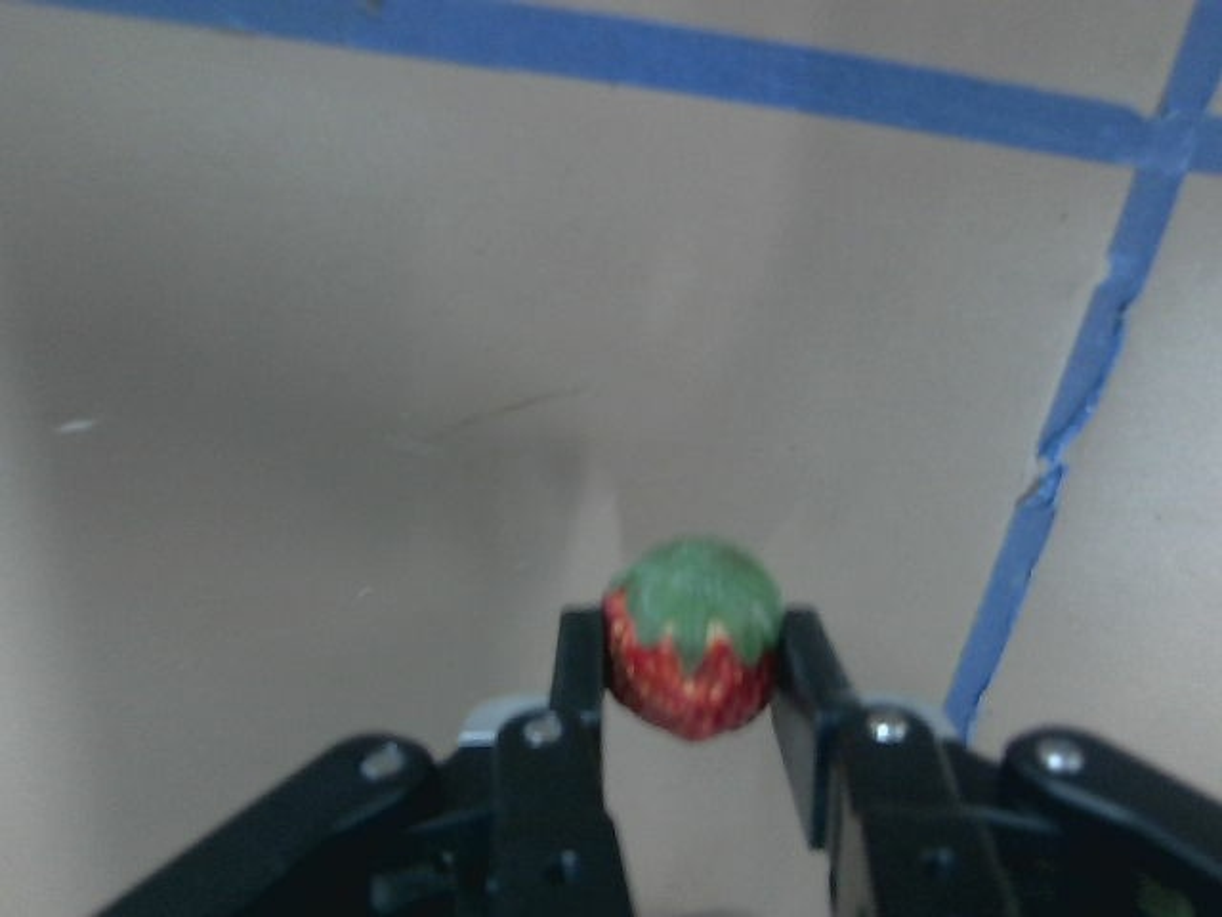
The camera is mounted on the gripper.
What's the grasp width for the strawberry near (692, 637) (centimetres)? 2.7 centimetres
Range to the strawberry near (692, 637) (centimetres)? 13.9 centimetres
